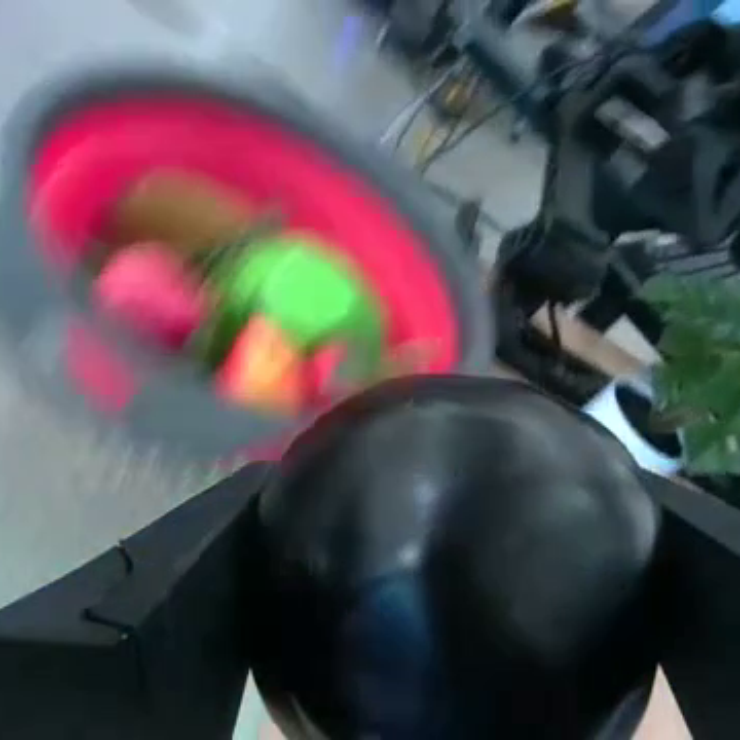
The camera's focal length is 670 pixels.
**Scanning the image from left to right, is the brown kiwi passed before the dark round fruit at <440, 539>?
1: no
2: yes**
2

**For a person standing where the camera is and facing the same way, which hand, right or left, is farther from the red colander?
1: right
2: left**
1

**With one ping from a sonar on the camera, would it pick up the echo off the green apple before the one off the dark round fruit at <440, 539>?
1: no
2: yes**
1

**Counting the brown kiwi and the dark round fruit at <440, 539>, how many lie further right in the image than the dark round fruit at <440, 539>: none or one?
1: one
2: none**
2

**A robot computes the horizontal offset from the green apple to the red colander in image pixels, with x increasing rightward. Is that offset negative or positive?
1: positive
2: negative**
2

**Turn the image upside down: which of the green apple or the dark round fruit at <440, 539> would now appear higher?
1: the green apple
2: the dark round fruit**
2

